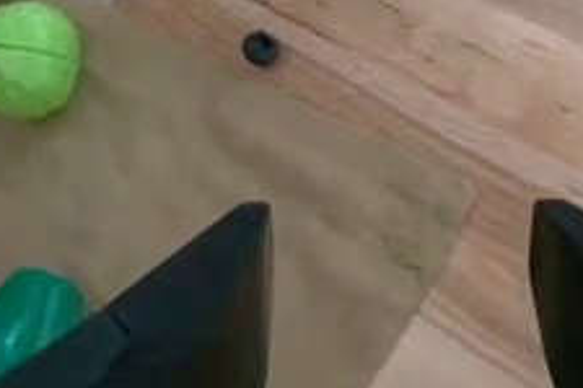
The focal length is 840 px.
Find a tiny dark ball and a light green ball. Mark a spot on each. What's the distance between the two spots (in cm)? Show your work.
Tiny dark ball: at (260, 47), depth ≈ 36.5 cm
Light green ball: at (24, 37), depth ≈ 36.0 cm
Difference in the image plane ≈ 10.1 cm
Depth difference = 36.5 − 36.0 = 0.5 cm
Straight-line distance = √(difference in the image plane² + depth difference²) = √(10.1² + 0.5²) = 10.1 cm
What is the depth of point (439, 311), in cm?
30.9
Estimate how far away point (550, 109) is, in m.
0.328
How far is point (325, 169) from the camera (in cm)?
34.1
